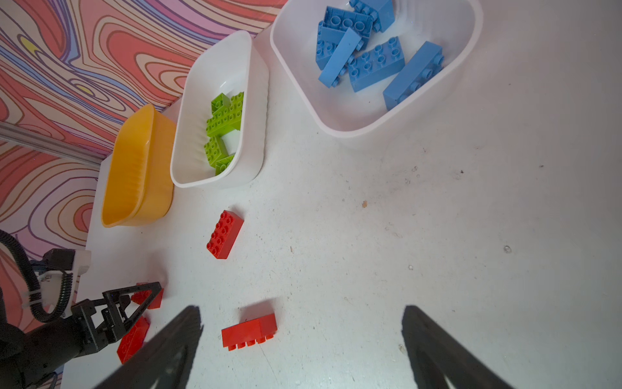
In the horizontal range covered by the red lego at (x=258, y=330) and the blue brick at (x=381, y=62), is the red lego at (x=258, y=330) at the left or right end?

Left

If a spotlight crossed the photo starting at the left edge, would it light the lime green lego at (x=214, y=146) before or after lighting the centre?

Before

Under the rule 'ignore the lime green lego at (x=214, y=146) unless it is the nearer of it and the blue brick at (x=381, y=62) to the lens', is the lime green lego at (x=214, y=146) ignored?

Yes

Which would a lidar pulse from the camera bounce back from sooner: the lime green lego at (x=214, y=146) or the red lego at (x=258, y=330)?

The red lego

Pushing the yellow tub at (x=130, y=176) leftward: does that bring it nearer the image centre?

No

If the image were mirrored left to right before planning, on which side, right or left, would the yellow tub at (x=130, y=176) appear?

Right

